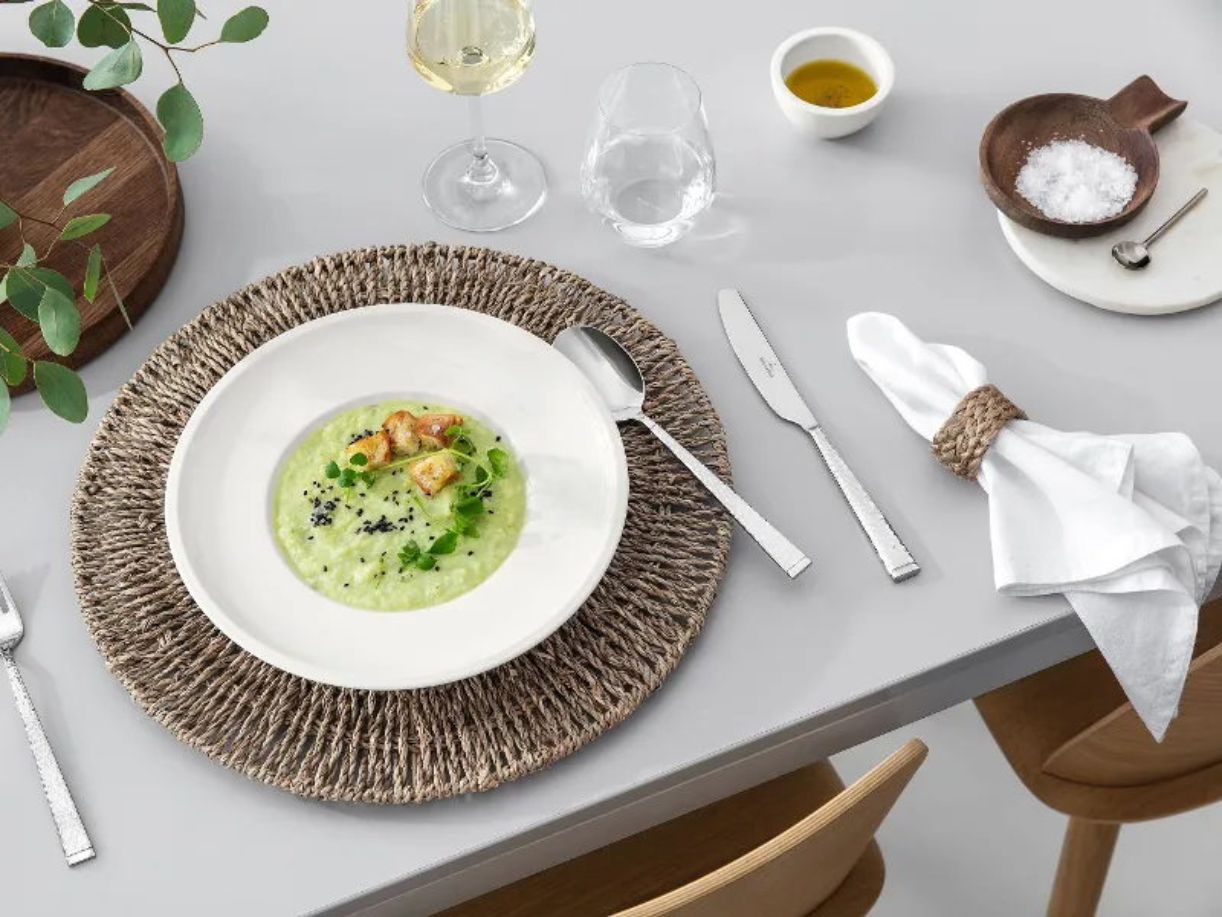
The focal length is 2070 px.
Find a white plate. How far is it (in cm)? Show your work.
Position in the image: (358, 378)
Opposite edges: (170, 524), (623, 460)
Size in pixels = sqrt((623 - 170)^2 + (524 - 460)^2) = 457 px
Actual size: about 26.9 cm
Distance from the camera = focal length * actual size / size in pixels = 2070 * 26.9 / 457 = 121.8 cm
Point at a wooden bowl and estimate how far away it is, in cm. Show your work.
Position in the image: (1083, 124)
Opposite edges: (981, 178), (1187, 106)
Size in pixels = sqrt((1187 - 981)^2 + (178 - 106)^2) = 218 px
Actual size: about 14.5 cm
Distance from the camera = focal length * actual size / size in pixels = 2070 * 14.5 / 218 = 137.7 cm
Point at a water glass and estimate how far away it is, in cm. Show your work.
Position in the image: (649, 155)
Opposite edges: (646, 246), (651, 64)
Size in pixels = sqrt((651 - 646)^2 + (246 - 64)^2) = 182 px
Actual size: about 11.7 cm
Distance from the camera = focal length * actual size / size in pixels = 2070 * 11.7 / 182 = 133.1 cm
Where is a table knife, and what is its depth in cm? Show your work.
Position in the image: (805, 419)
Opposite edges: (720, 294), (909, 575)
Size in pixels = sqrt((909 - 720)^2 + (575 - 294)^2) = 339 px
Actual size: about 21.2 cm
Distance from the camera = focal length * actual size / size in pixels = 2070 * 21.2 / 339 = 129.5 cm
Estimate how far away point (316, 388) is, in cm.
125.0
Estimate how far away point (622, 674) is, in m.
1.180
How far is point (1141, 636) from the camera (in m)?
1.205
